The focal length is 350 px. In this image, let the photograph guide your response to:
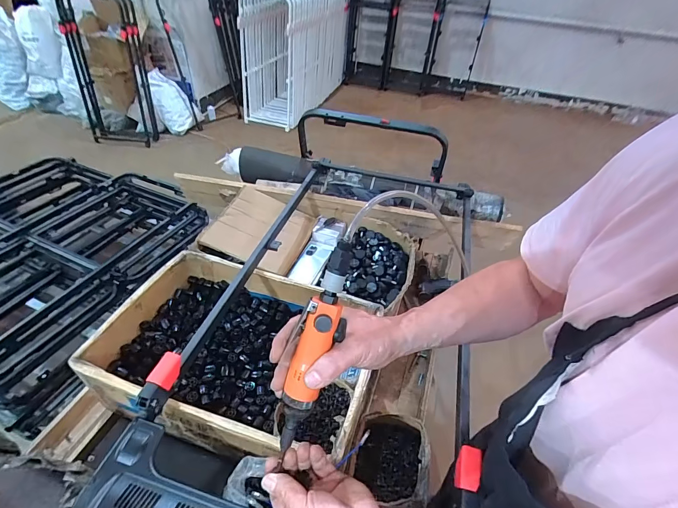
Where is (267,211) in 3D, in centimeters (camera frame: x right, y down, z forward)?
(-22.0, -13.1, 108.2)

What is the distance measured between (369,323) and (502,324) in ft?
0.627

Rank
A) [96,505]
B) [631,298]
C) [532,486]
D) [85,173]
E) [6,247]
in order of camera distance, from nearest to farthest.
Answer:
[631,298], [532,486], [96,505], [6,247], [85,173]

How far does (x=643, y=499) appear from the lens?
0.237 m

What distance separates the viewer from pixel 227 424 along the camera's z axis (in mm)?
576

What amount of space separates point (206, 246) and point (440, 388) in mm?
1155

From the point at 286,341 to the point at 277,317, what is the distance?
18.31 inches

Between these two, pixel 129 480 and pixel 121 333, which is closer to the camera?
pixel 129 480

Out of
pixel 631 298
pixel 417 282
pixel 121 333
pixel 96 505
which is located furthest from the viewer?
pixel 417 282

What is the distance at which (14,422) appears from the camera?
1.138 m

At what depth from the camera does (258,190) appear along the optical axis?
1128 millimetres

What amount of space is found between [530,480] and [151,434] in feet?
1.597

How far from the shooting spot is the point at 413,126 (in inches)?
41.70

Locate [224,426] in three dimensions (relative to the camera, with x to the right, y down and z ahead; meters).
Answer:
(-0.187, 0.281, 0.575)

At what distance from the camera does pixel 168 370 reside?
0.561m

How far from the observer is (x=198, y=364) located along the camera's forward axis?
0.760m

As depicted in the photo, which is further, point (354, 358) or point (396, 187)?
point (396, 187)

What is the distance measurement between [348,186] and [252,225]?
32.7 cm

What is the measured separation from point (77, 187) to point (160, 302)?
1.802 meters

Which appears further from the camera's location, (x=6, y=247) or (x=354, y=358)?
(x=6, y=247)

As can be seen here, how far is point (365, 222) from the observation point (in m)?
1.080

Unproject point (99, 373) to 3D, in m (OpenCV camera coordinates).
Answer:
(-0.425, 0.212, 0.623)

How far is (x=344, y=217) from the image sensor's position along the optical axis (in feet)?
3.640
